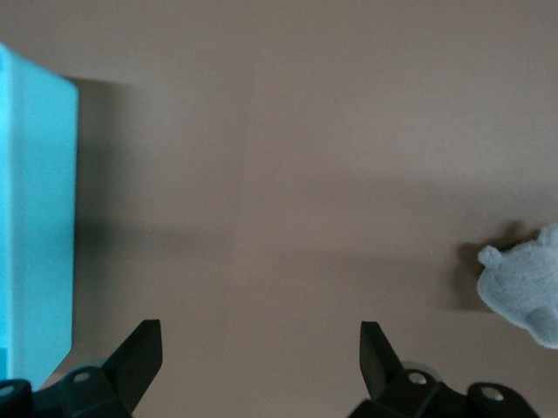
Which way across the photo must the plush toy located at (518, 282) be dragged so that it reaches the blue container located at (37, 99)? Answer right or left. left
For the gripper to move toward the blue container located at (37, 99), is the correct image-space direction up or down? up
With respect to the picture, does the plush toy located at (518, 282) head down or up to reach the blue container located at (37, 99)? up
